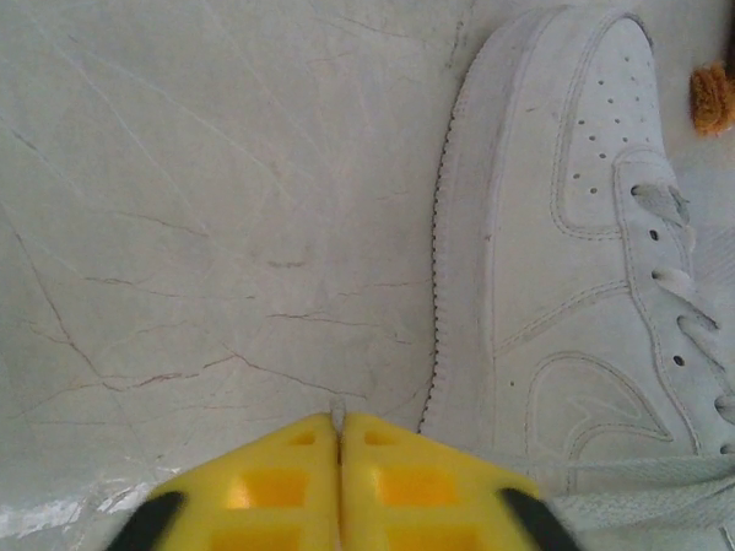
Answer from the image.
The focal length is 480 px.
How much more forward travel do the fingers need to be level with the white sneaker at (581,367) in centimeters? 5.6 centimetres
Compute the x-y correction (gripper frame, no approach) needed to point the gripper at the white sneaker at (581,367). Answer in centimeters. 7.9 centimetres right, 2.8 centimetres down
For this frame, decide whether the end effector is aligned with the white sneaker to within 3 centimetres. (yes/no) No
